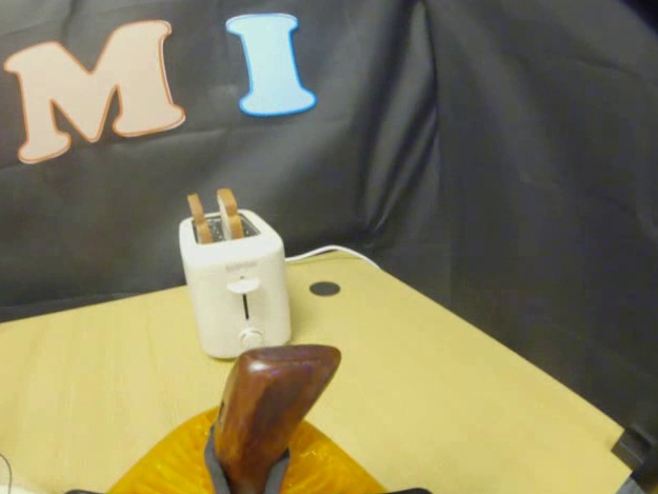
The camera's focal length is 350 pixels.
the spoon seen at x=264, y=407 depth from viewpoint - 3.1 inches
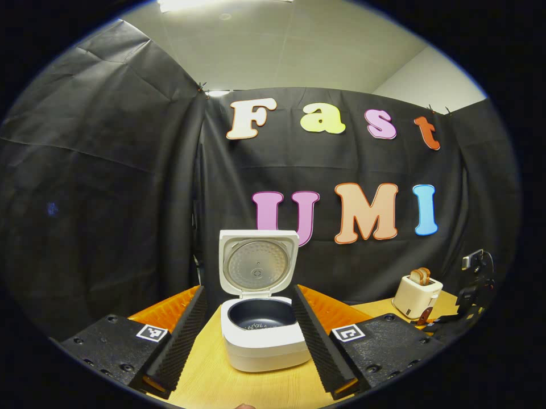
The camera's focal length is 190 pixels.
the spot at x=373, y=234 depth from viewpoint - 28.9 inches
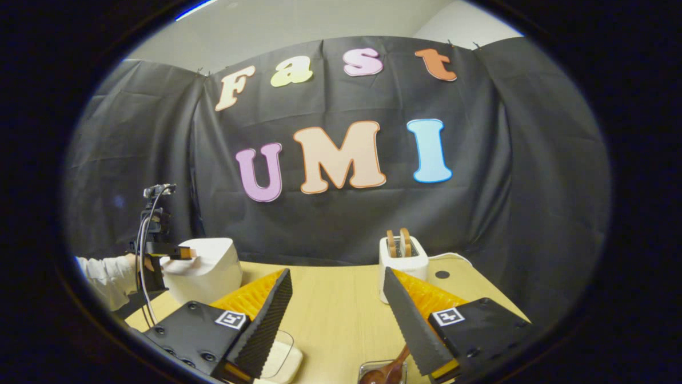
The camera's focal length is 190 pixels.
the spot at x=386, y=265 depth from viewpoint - 15.9 inches
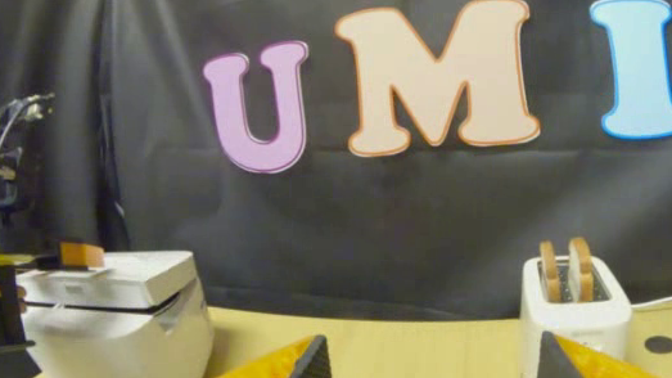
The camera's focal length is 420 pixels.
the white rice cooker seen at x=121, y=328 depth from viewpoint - 15.5 inches
